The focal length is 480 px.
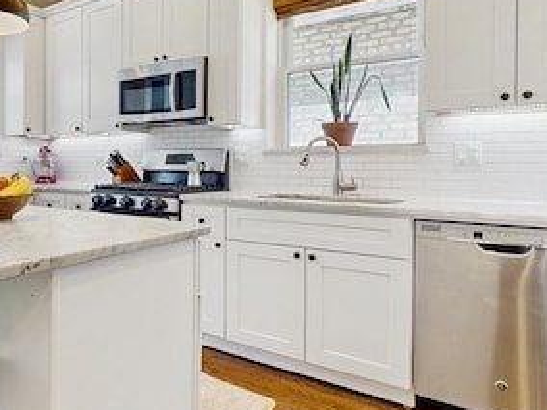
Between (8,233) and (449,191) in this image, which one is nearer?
(8,233)

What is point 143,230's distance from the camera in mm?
1366

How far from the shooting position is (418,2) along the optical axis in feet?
9.76

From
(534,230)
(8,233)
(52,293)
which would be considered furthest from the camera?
(534,230)

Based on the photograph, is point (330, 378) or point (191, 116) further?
point (191, 116)

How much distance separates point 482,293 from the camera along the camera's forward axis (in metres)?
2.29

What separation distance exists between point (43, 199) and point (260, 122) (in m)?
1.83

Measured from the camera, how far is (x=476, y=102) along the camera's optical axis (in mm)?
2529

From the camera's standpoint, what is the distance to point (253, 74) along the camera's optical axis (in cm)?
317

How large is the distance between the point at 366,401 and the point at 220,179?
5.18 feet

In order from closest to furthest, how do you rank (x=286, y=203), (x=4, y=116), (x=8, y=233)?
(x=8, y=233) < (x=286, y=203) < (x=4, y=116)

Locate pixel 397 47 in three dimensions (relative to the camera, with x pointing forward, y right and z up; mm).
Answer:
(3059, 675, 941)

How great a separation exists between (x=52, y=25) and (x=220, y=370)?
10.1 feet

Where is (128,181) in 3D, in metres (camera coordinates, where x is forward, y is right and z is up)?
(3.58, -1.15, 0.18)

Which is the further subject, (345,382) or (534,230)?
(345,382)

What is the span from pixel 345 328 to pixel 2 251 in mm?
1854

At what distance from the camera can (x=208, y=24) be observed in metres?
3.07

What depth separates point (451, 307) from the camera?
234 centimetres

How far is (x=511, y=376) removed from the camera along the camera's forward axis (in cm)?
229

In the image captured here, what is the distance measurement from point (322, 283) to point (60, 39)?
9.53ft

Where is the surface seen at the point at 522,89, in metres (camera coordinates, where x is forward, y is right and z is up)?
(2.45, 1.03, 0.52)

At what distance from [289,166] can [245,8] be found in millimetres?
1053

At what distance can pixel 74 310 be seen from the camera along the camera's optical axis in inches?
42.1
